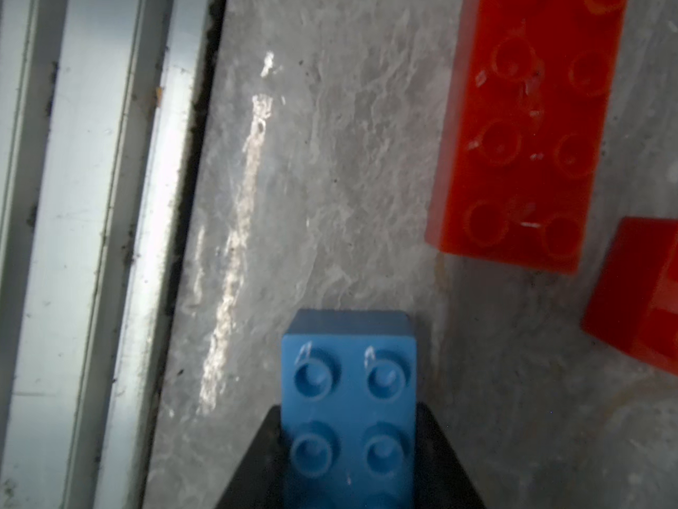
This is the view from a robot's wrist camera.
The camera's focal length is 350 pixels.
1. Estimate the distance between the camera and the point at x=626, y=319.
0.087 m
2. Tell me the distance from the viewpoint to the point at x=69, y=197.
0.104 m
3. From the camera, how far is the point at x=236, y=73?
0.099 m
